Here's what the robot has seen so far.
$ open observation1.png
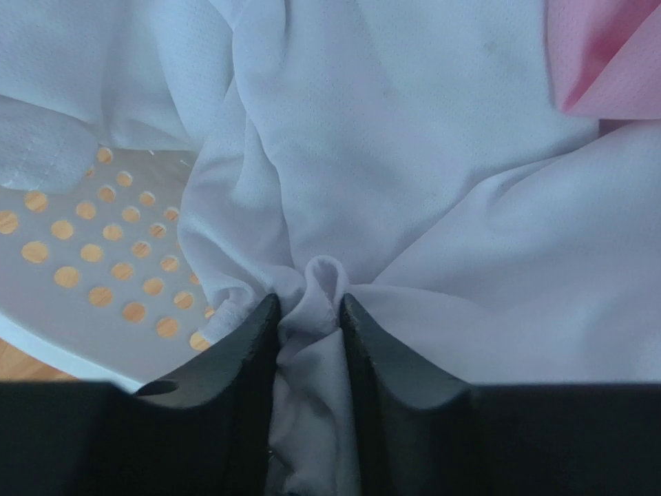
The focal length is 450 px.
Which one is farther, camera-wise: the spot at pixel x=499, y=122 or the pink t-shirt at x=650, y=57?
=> The spot at pixel x=499, y=122
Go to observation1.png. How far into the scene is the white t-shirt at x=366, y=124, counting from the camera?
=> 141 millimetres
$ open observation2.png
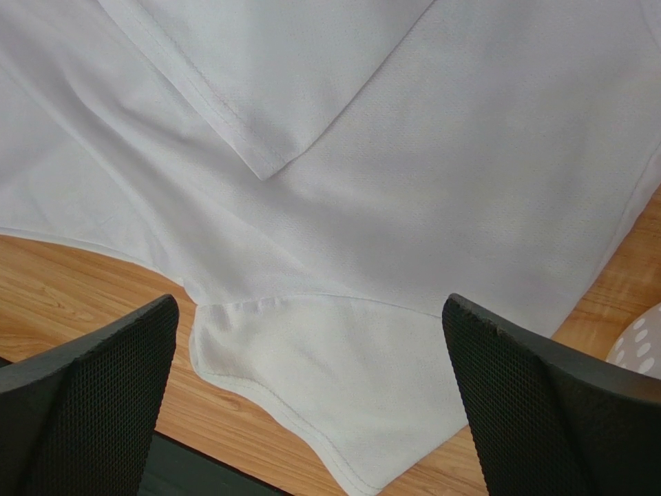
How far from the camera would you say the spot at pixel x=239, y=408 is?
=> 298 millimetres
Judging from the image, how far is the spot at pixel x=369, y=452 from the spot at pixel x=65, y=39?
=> 306 millimetres
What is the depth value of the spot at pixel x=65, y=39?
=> 255 millimetres
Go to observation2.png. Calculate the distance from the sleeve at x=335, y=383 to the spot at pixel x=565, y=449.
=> 193 millimetres
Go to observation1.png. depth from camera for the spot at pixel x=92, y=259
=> 144 millimetres
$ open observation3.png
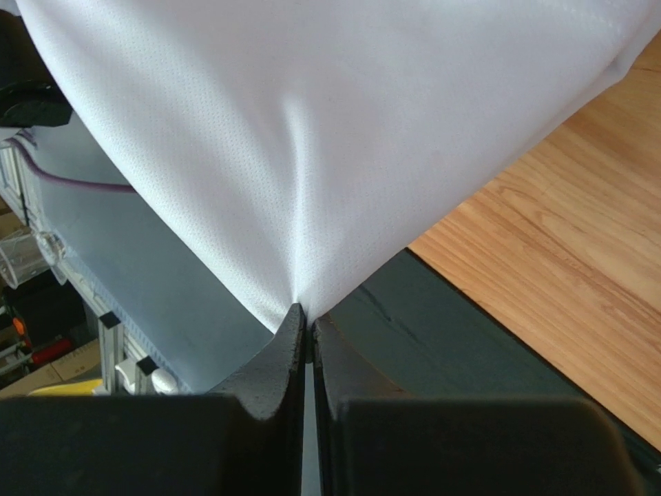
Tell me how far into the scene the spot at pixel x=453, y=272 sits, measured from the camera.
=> 296 millimetres
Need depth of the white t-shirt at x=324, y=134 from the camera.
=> 158 millimetres
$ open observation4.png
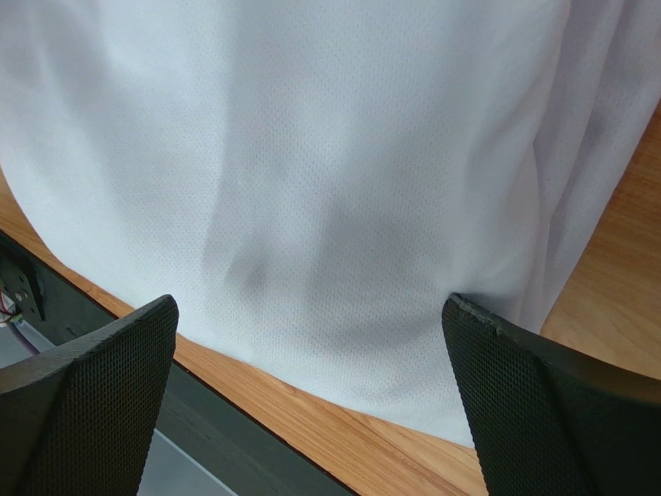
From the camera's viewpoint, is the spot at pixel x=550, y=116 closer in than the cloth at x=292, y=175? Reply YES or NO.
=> YES
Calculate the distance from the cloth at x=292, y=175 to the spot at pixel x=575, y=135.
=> 77 millimetres
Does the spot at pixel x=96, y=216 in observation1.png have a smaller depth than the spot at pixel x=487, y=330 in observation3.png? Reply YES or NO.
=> YES
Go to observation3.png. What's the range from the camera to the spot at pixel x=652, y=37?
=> 182 millimetres
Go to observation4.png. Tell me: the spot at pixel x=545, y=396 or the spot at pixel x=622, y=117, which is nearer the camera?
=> The spot at pixel x=545, y=396
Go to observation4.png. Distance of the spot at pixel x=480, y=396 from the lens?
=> 117 millimetres
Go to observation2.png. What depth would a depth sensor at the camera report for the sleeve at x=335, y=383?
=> 262 millimetres
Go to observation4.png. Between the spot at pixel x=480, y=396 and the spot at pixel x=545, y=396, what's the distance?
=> 34 millimetres
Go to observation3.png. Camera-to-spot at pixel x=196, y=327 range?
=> 584 millimetres
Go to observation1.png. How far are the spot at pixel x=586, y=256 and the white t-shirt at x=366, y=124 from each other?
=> 80 millimetres
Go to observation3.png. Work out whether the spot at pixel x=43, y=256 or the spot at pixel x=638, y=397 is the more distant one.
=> The spot at pixel x=43, y=256
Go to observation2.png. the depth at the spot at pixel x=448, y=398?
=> 238 millimetres
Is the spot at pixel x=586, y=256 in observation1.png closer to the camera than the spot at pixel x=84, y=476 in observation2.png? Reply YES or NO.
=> NO
